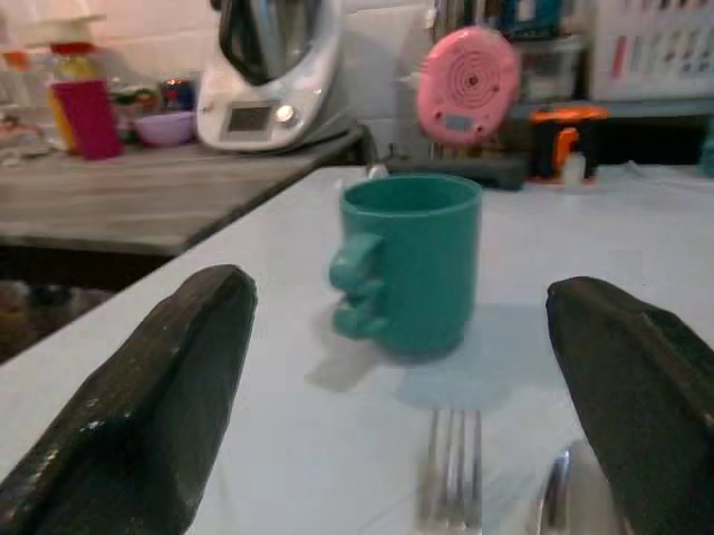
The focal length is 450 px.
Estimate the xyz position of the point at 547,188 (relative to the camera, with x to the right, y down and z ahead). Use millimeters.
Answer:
(218, -83, 514)

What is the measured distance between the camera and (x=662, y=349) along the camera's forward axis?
67 millimetres

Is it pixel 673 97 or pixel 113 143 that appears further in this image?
pixel 113 143

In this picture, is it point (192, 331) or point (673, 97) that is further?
point (673, 97)

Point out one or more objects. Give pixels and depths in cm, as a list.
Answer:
- spoon (571, 493): 15.4 cm
- mug (409, 264): 22.1 cm
- fork (452, 466): 18.8 cm

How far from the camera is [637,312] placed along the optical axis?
7.5 cm

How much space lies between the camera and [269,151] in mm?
785

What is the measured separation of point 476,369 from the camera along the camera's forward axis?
246mm

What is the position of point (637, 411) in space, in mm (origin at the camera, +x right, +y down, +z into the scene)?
(44, 23, 70)

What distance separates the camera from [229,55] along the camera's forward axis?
0.774 meters

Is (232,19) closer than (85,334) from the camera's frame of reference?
No

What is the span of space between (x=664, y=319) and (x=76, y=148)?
44.08 inches

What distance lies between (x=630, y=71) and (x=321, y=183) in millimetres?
403

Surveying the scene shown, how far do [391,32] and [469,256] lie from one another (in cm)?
82.0

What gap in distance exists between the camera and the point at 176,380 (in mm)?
63

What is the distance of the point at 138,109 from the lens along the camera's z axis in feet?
3.329

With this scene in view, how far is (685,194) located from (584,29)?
260 mm

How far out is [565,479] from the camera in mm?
158
